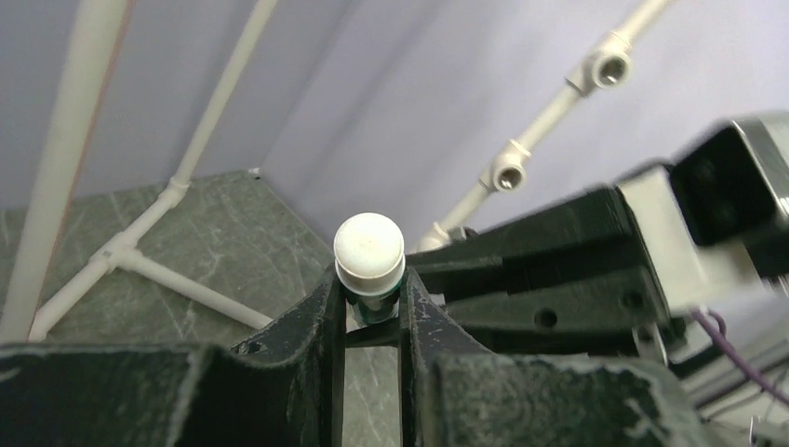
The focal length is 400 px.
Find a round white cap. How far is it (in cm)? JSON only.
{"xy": [368, 237], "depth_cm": 9.9}
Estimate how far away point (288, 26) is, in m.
0.752
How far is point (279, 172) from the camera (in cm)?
100.8
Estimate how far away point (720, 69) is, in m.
0.652
